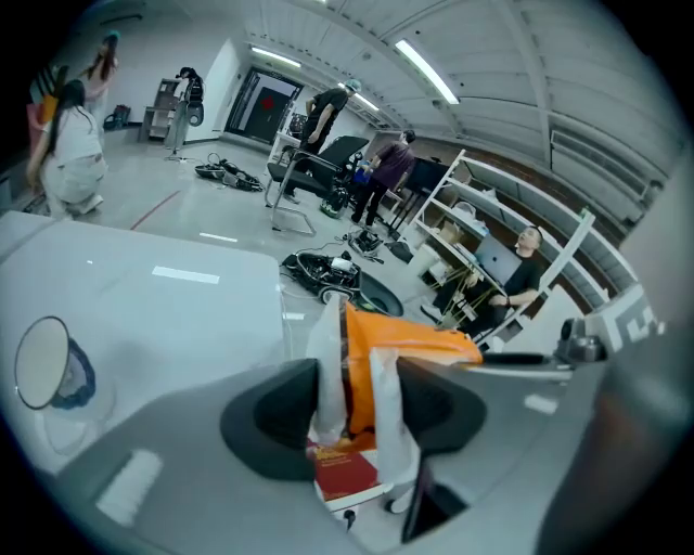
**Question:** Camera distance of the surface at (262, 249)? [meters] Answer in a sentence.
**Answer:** The z-distance from the camera to the surface at (262, 249) is 0.98 m.

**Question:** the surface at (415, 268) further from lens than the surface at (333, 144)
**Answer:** yes

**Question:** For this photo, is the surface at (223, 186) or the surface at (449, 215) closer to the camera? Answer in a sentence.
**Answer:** In this photo, of the surface at (223, 186) and the surface at (449, 215), the one closer to the camera is the surface at (223, 186).

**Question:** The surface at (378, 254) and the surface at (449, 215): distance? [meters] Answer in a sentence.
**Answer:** The 3D distance between the surface at (378, 254) and the surface at (449, 215) comes to 1.39 m.

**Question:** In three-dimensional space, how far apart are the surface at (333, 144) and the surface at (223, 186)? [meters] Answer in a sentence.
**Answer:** distance from the surface at (333, 144) to the surface at (223, 186) is roughly 1.20 m

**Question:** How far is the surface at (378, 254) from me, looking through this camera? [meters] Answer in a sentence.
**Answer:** The scene depth at the surface at (378, 254) is 2.04 m.

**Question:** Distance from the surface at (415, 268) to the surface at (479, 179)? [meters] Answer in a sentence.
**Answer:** The direct distance between the surface at (479, 179) and the surface at (415, 268) works out to 2.01 m.

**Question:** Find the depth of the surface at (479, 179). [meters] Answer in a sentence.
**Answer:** The camera sees the surface at (479, 179) at a depth of 2.10 m.

